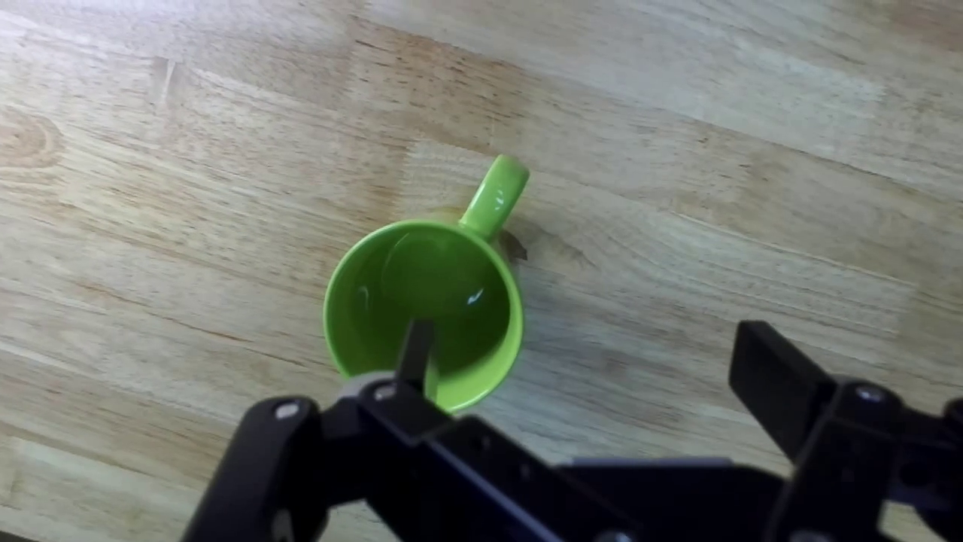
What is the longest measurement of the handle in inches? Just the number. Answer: 1.5
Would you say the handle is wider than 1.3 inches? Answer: no
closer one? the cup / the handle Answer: handle
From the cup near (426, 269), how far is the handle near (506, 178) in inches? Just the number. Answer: 4.0
